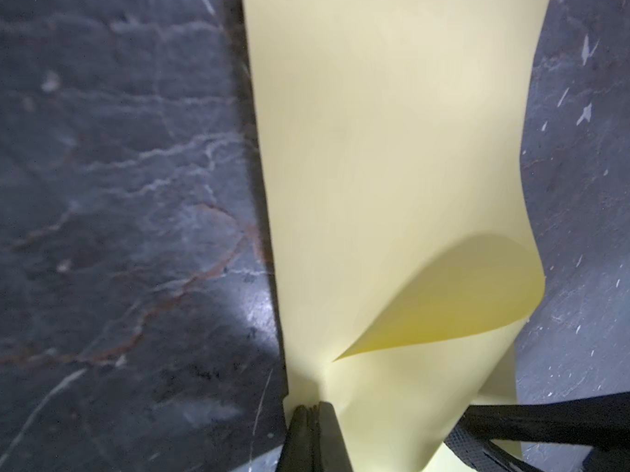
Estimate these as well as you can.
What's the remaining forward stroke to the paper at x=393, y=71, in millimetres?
21 millimetres.
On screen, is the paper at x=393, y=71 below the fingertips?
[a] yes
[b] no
[b] no
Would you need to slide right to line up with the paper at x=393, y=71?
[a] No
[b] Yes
[b] Yes
